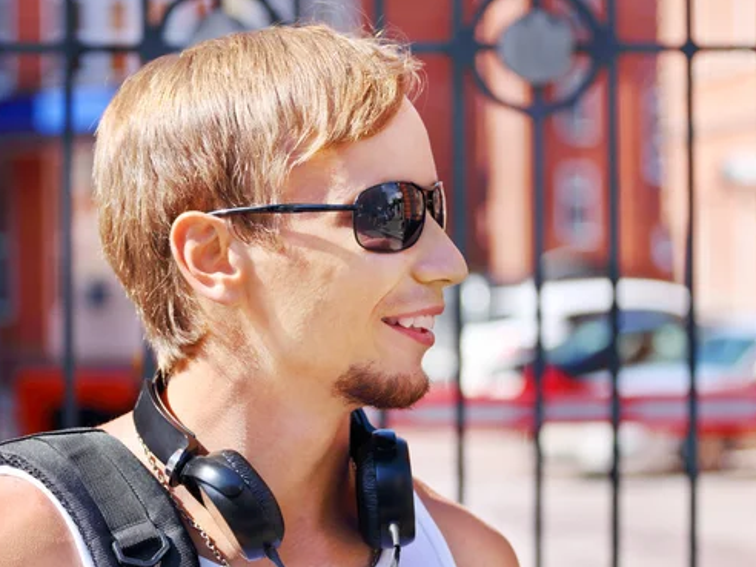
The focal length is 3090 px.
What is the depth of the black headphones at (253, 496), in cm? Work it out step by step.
Opposite edges: (138, 435), (412, 482)
Real size ≈ 16.2 cm
Apparent size = √((412 − 138)² + (482 − 435)²) = 278 px
Distance from the camera = focal length × real size ÷ apparent size = 3090 × 16.2 ÷ 278 = 180.1 cm
